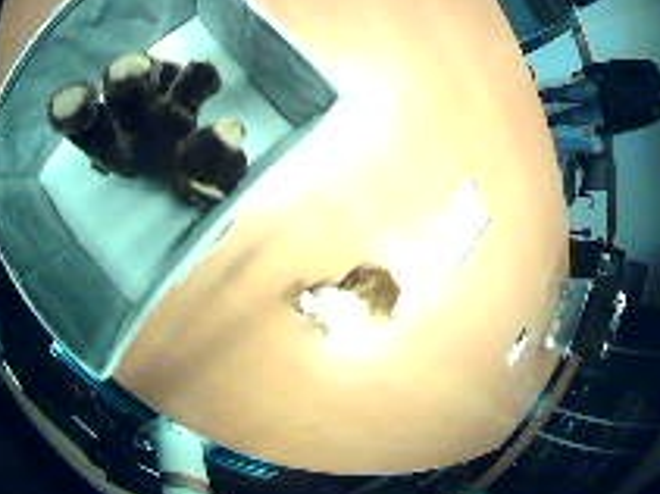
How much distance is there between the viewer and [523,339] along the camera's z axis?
85.0 cm

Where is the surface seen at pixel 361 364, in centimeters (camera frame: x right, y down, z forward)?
(5.4, 23.4, 46.4)

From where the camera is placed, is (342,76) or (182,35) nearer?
(182,35)

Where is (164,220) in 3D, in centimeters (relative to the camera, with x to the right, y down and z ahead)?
(-20.2, -1.7, 26.1)

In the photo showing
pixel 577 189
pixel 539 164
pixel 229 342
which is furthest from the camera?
pixel 577 189

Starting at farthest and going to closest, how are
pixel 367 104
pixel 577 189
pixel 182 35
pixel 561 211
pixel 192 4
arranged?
pixel 577 189 > pixel 561 211 > pixel 367 104 > pixel 182 35 > pixel 192 4

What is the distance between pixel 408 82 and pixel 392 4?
0.180 meters

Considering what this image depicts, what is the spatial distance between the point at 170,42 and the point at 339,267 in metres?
0.405

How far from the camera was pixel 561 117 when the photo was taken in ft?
4.122

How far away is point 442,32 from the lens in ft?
1.118

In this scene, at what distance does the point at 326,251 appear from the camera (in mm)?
372

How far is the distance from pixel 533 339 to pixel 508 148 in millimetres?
1007

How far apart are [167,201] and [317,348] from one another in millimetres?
319

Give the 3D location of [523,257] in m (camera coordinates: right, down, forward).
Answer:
(0.650, 0.092, 0.672)

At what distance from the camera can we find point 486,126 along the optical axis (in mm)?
457

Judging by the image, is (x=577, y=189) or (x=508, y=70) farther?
(x=577, y=189)

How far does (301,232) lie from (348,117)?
192mm

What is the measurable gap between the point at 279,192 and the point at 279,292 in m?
0.147

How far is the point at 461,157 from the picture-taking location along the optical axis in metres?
0.441

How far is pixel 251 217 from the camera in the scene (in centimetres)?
31.9

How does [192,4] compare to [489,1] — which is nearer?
[192,4]

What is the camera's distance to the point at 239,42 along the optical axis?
176 mm

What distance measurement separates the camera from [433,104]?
0.379 m
